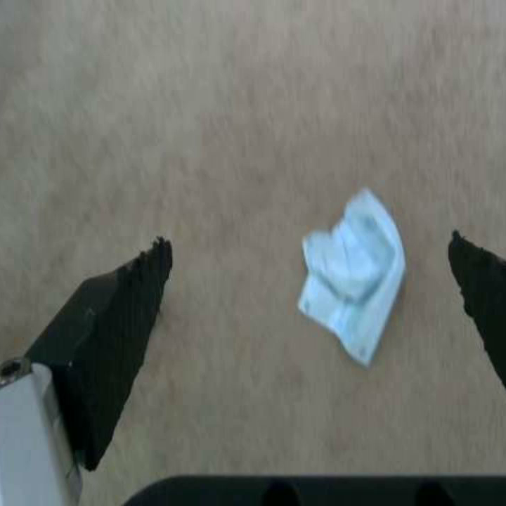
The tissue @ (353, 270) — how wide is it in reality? I'd say 10.3 centimeters.
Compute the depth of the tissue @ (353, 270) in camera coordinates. Approximately 33.9 centimeters.
